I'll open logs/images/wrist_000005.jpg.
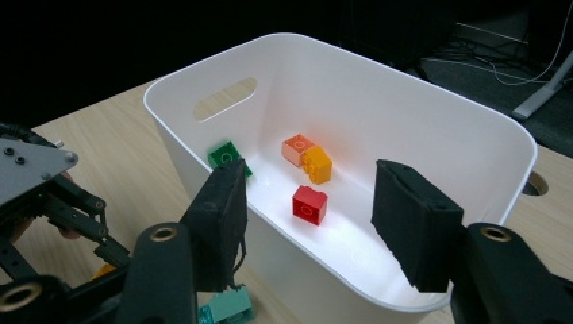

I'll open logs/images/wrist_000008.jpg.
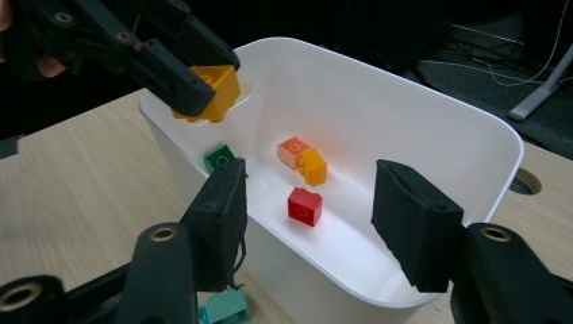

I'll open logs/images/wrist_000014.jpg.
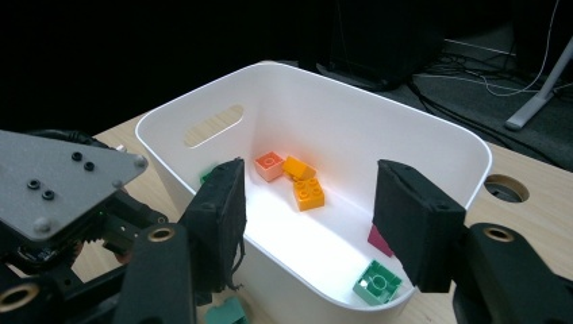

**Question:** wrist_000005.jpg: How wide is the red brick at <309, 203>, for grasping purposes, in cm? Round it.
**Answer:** Approximately 4 centimeters.

